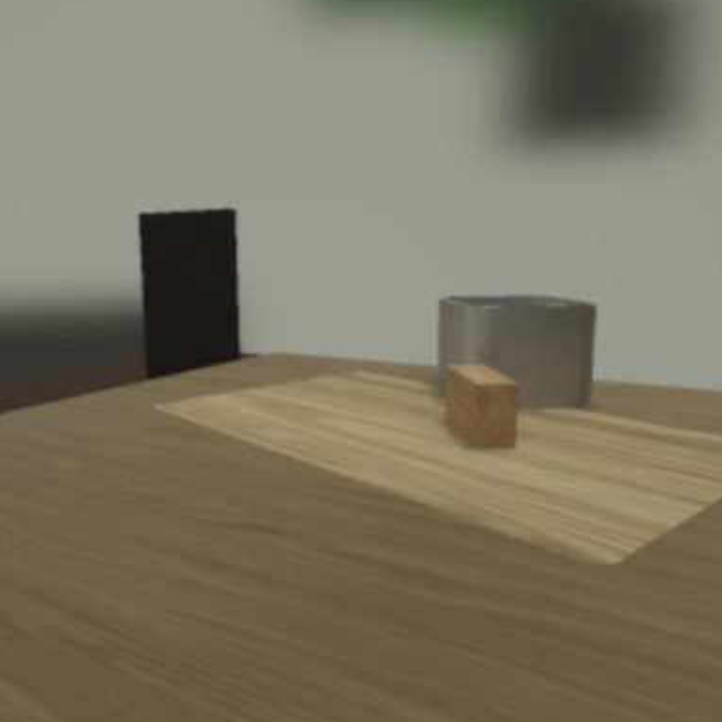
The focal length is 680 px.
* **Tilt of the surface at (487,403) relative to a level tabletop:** 90°
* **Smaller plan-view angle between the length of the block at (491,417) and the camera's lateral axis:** 83°
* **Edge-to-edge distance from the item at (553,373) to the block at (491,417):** 43 mm
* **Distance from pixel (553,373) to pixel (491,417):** 186 mm
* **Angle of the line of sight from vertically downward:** 81°
